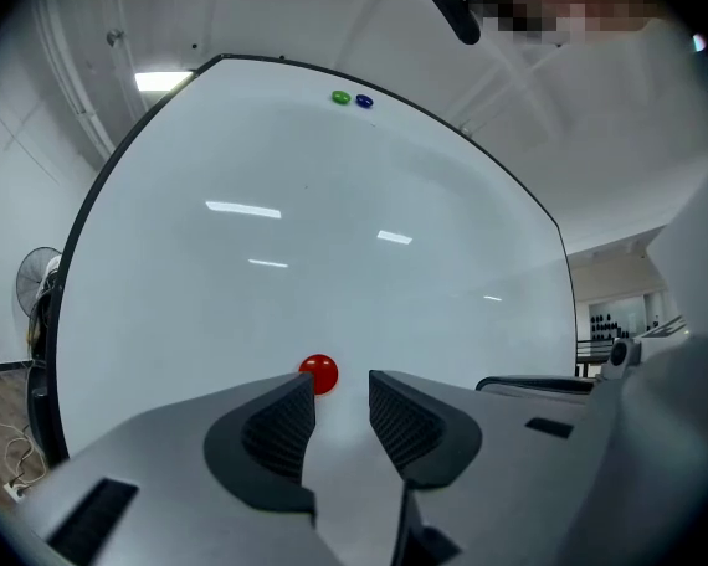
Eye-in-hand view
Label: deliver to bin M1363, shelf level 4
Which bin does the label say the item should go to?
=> The label says the item should go to bin M1363.
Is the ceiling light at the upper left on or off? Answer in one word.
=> On
I need the actual distance from the spot at (390, 240) to the red magnet at (318, 372), not the on-screen one. In centimetres, please.
=> Around 13.7cm.
How far does the camera sit from the red magnet at (318, 372), in centimetres?
=> Around 13.2cm.
Which one is farther, camera-wise: the spot at (178, 247) or the spot at (390, 240)?
=> The spot at (390, 240).
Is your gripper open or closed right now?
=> It is open
How much is the distance from the spot at (193, 210) to the spot at (444, 160), in centimetres?
=> Around 34.5cm.
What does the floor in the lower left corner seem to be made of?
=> Wood or wood-look planks
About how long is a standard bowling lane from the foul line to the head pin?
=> A standard bowling lane is about 60 feet, or 18.3 metres, from the foul line to the head pin.
